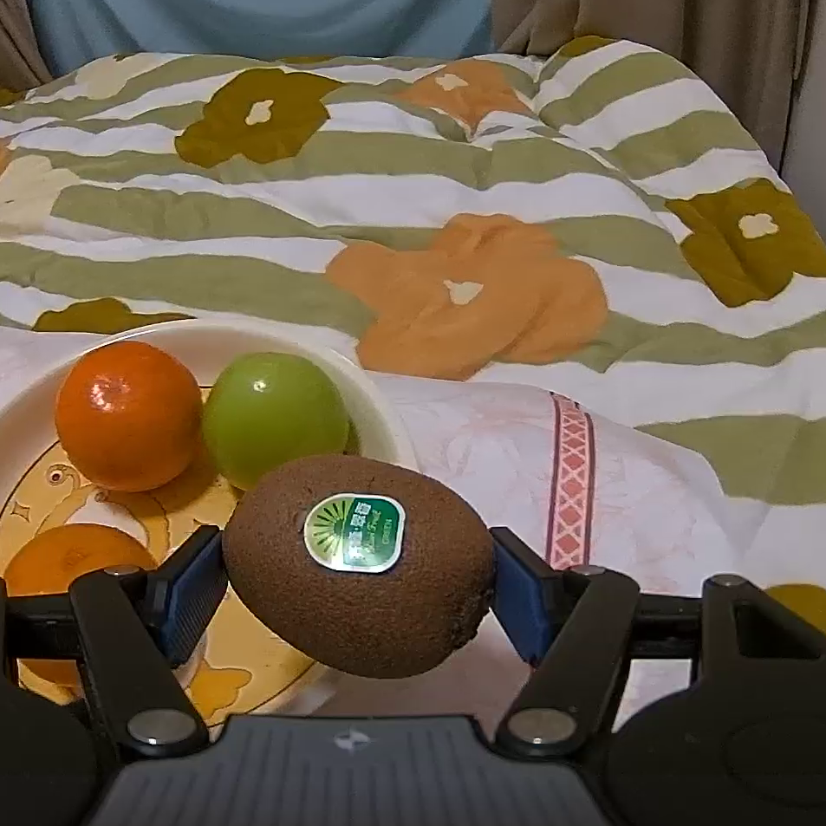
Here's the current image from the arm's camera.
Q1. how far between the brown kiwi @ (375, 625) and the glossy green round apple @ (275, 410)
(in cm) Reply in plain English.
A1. Around 12.4 centimetres, point to point.

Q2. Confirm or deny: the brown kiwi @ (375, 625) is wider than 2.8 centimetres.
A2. Yes.

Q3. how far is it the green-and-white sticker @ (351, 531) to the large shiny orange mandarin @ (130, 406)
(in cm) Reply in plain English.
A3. 14.5 centimetres

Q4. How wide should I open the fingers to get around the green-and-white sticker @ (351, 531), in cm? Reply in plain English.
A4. roughly 1.9 centimetres

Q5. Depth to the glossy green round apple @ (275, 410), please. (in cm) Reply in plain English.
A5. The camera is 22.8 centimetres from the glossy green round apple @ (275, 410).

